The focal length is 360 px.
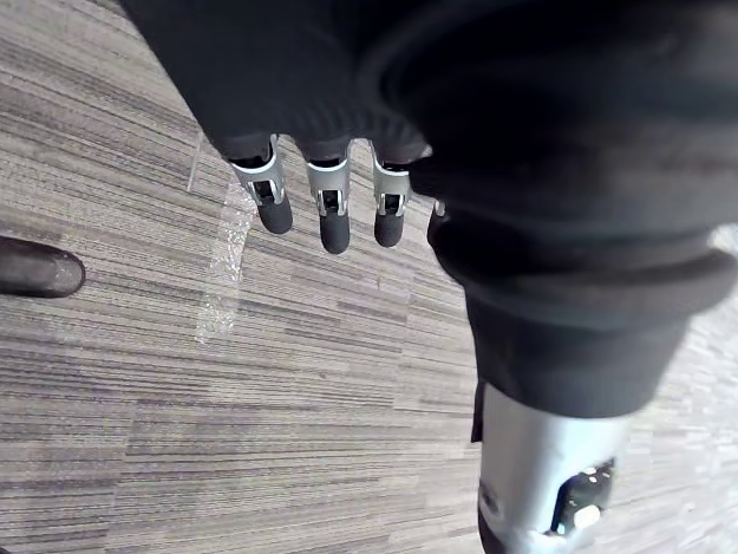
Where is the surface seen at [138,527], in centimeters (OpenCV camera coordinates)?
(-32.5, 35.4, 49.7)

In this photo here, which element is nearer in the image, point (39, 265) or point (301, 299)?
point (39, 265)

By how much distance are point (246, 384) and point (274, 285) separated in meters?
0.170

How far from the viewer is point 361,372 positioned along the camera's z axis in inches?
27.99

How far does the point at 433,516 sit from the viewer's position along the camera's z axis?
81.2cm

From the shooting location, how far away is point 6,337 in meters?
0.433

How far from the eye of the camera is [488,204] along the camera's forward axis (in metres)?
0.061

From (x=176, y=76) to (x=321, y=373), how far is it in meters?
0.627

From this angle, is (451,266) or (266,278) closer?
(451,266)

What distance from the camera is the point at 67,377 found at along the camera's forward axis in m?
0.464

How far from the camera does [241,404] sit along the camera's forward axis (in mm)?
580

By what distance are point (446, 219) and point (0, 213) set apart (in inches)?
23.04

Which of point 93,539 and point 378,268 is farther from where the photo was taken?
point 378,268

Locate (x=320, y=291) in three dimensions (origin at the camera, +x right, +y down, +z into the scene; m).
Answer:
(-0.090, 0.028, 0.664)

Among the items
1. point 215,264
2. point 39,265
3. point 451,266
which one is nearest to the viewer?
point 451,266

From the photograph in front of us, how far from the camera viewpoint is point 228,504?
56.4 centimetres

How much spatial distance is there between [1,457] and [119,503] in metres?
0.152

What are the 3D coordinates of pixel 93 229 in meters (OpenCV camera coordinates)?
(-0.363, -0.061, 0.483)

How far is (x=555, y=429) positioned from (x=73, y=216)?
591mm

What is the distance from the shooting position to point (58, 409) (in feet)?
1.501

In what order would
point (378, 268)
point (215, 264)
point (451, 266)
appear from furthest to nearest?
point (378, 268), point (215, 264), point (451, 266)

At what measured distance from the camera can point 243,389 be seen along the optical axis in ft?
1.911

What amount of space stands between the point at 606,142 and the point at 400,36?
35 mm
